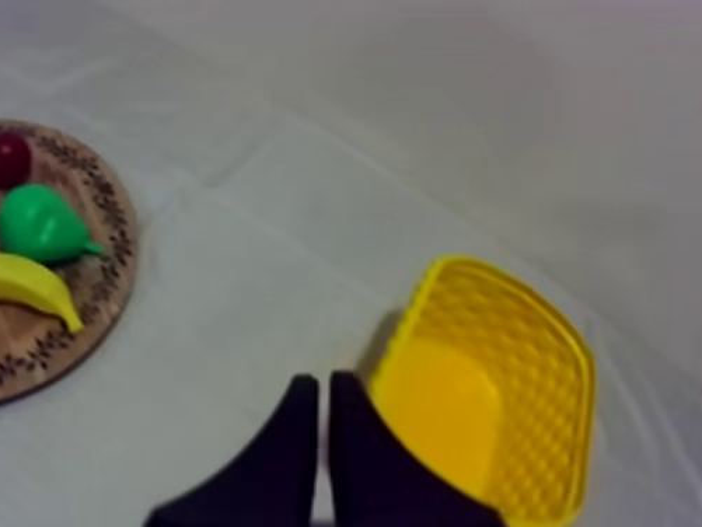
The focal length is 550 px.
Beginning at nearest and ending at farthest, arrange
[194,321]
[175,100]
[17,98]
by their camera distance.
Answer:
[194,321]
[17,98]
[175,100]

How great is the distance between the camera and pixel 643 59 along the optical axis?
0.48m

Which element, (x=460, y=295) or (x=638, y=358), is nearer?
(x=460, y=295)

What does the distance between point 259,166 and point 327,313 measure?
187 mm

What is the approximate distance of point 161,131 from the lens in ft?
1.80

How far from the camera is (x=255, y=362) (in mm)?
432

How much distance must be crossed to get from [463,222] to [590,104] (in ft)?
0.69

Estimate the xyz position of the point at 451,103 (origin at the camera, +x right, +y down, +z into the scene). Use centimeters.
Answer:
(11.3, -18.0, 58.6)

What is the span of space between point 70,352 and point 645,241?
61.1 cm

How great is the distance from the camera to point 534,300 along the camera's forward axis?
17.51 inches

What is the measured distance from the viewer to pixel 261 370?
0.43m

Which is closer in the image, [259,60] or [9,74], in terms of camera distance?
[9,74]

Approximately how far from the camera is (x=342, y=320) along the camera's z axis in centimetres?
49.2

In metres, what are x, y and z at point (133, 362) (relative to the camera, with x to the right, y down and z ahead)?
(-0.166, 0.076, 0.389)

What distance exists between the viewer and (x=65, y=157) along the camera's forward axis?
46.3 cm

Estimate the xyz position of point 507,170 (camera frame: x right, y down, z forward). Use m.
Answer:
(0.182, -0.108, 0.608)

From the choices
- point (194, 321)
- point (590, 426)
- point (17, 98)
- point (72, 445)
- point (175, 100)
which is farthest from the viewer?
point (175, 100)

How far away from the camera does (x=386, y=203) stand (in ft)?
2.01

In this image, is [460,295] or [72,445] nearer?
[72,445]

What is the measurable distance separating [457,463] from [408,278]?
0.20 metres

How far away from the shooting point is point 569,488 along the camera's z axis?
348 mm

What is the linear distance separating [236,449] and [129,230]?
20.5cm

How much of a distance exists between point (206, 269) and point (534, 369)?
1.003ft
